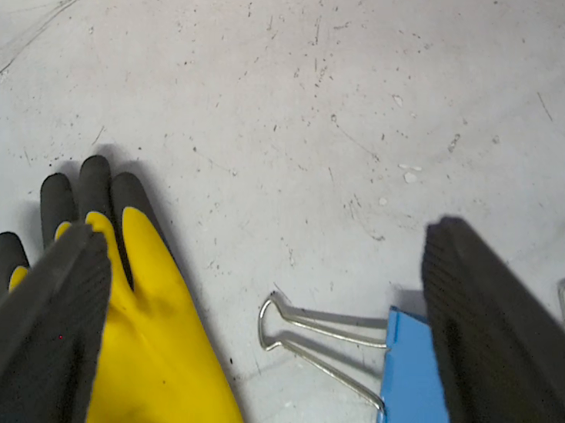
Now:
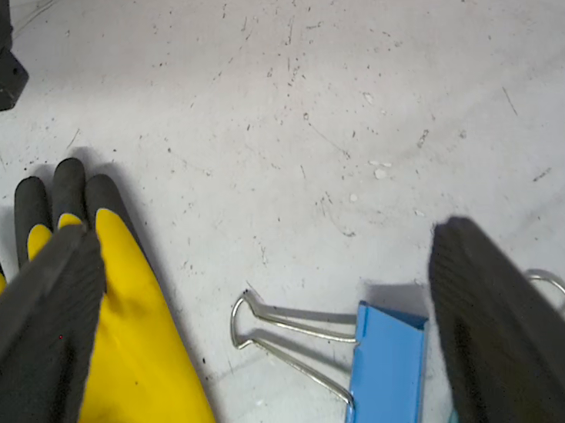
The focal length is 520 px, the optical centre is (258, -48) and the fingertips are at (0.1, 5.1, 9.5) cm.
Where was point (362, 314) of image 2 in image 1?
[392, 320]
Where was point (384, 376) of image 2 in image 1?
[414, 381]
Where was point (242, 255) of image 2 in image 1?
[269, 257]
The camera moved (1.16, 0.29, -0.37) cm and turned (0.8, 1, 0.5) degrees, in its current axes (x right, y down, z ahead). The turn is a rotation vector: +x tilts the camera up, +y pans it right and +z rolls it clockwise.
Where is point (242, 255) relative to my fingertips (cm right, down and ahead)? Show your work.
In image 1: (269, 257)
Lens distortion: small
Without the rotation = (269, 257) rotated by (-0.8, -1, -0.5) degrees = (263, 267)
Parallax in x = 263 - 242 = 21 px
Pixels from centre = 263 - 258 = 5 px
Depth = (focal length * move right - pixels from centre * move ahead) / parallax = (520 * 1.16 - 5 * (-0.37)) / 21 = (603.2 - (-1.85)) / 21 = 605.05 / 21 = 28.8 cm
Right of the camera ~ -0.9 cm
Down from the camera ~ 15.7 cm
From the fingertips = (right, down, depth) - fingertips = (-0.9, 15.7, 28.8) - (0.1, 5.1, 9.5) = (-1.0, 10.6, 19.3) cm
Between the fingers? no
